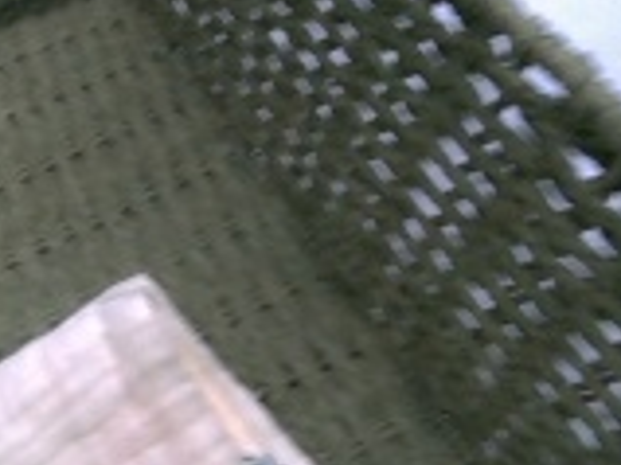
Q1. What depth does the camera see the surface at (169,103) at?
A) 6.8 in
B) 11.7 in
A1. B)

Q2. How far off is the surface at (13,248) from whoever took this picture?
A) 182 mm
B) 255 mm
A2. B)

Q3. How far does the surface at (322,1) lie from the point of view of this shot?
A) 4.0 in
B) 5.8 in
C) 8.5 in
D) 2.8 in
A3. C)

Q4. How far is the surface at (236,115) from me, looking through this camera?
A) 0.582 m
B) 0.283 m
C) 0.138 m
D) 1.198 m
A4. B)

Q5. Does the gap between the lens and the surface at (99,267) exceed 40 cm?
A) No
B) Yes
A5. A)

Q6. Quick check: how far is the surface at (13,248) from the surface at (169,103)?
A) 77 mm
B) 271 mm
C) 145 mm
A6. A)

